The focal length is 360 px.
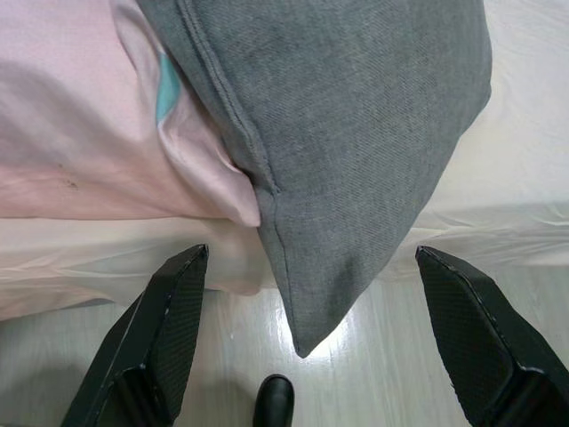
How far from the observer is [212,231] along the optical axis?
28.2 cm

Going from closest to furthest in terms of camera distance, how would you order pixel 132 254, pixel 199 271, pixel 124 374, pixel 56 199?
pixel 124 374 → pixel 199 271 → pixel 56 199 → pixel 132 254

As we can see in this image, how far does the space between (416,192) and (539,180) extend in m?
0.232

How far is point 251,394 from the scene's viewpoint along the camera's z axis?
26.56 inches

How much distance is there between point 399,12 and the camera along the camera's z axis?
0.147m

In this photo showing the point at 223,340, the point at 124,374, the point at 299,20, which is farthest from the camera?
the point at 223,340

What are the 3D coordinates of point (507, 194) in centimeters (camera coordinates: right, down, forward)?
(20.8, -1.2, 32.3)

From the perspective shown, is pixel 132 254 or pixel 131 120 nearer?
pixel 131 120

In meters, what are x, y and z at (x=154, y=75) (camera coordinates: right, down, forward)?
(-0.066, -0.069, 0.185)

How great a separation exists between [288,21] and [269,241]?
10.0 centimetres

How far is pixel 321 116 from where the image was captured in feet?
0.474

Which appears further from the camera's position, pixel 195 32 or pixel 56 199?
pixel 56 199

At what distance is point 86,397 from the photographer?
6.1cm

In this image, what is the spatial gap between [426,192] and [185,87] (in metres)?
0.139

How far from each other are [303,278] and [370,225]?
41 mm

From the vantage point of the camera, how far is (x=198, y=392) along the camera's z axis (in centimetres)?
67.1

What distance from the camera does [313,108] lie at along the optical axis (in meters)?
0.144

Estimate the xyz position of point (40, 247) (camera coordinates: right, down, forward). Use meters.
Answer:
(-0.187, 0.031, 0.278)

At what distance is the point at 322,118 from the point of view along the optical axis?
0.475 ft

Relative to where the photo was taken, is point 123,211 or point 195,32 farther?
point 123,211

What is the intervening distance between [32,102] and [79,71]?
3.3 centimetres

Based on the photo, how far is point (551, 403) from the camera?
0.064 metres
